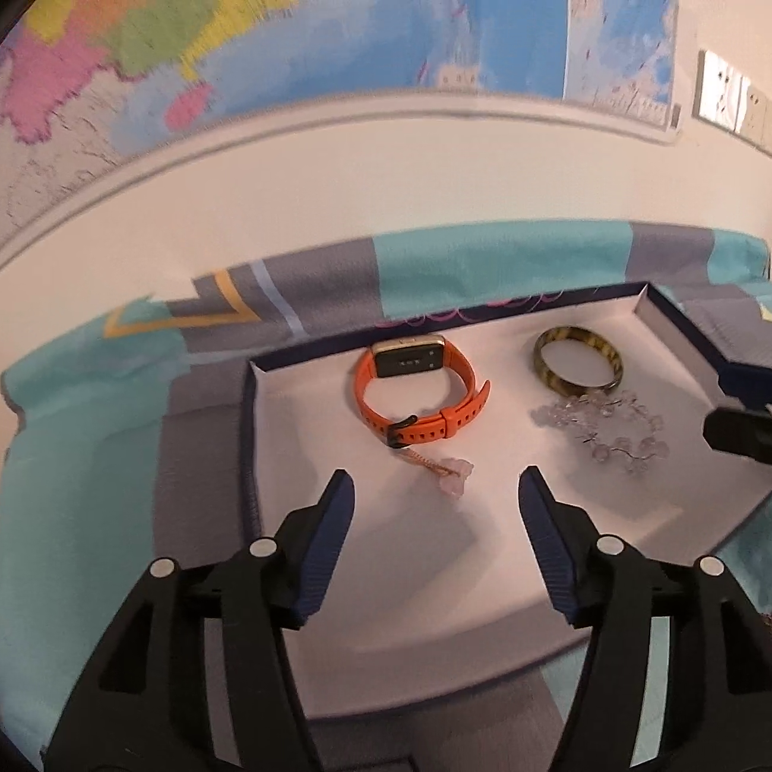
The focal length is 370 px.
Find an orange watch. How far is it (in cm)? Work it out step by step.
Pixel: (426, 352)
Endpoints: (373, 345), (456, 432)
Size in the image = √((456 − 373)² + (432 − 345)²) = 120 px
Real size ≈ 6.7 cm
Depth = focal length × real size ÷ size in the image = 370 × 6.7 ÷ 120 = 20.7 cm
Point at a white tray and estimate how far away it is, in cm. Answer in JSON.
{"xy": [436, 604], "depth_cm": 13.4}
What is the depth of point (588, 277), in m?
0.323
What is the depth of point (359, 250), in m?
0.254
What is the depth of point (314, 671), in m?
0.110
